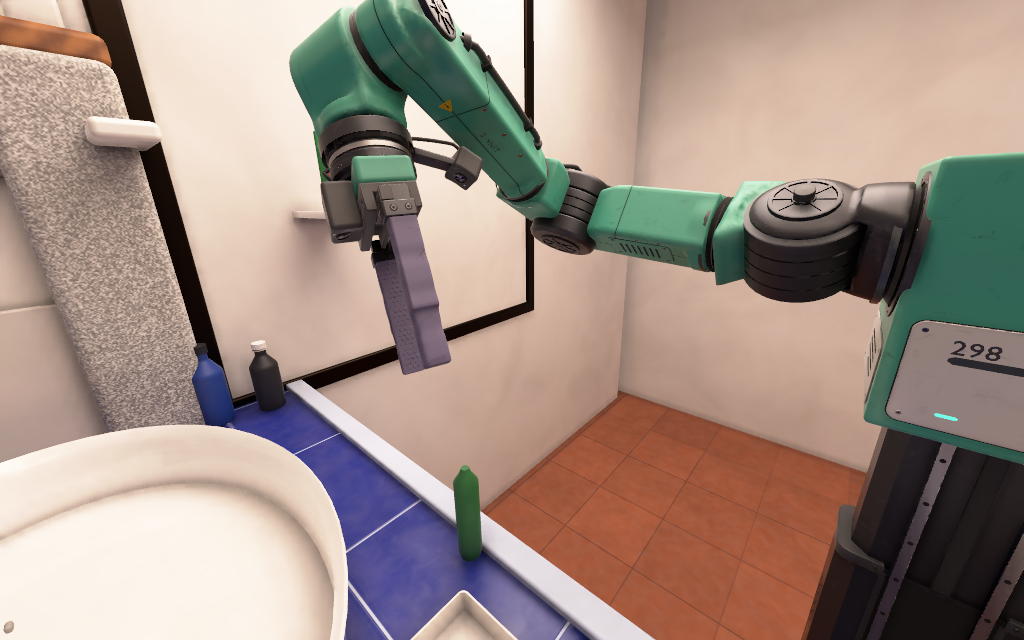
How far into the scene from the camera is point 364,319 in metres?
1.10

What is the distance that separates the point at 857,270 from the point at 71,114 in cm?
106.1

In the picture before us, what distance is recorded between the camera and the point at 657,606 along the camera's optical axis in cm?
129.2

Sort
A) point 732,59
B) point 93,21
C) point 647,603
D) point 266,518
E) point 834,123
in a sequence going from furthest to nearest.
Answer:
point 732,59 → point 834,123 → point 647,603 → point 93,21 → point 266,518

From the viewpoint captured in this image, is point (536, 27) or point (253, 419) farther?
point (536, 27)

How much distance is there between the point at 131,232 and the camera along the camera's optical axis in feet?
2.19

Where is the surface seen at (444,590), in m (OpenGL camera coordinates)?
(-0.083, -0.332, -0.465)

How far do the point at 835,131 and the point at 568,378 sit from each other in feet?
5.38

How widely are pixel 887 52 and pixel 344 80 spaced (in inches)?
87.13

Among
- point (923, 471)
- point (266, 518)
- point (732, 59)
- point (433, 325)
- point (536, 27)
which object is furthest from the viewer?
point (732, 59)

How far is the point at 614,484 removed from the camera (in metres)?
1.84

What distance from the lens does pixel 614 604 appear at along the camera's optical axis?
130.1 centimetres

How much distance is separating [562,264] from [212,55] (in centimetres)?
137.2

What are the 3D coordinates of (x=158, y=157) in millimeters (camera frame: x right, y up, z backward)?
(-664, 305, -713)

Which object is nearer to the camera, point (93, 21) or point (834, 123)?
point (93, 21)

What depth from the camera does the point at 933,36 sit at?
4.657ft

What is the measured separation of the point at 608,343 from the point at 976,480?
194.2 centimetres

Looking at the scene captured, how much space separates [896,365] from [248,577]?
70.6cm

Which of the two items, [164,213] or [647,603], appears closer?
[164,213]

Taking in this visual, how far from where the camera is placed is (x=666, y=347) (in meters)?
2.41

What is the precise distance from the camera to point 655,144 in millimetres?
2155

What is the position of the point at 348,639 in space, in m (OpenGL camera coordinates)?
(-0.179, -0.350, -0.415)

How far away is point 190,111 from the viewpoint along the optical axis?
0.74 metres
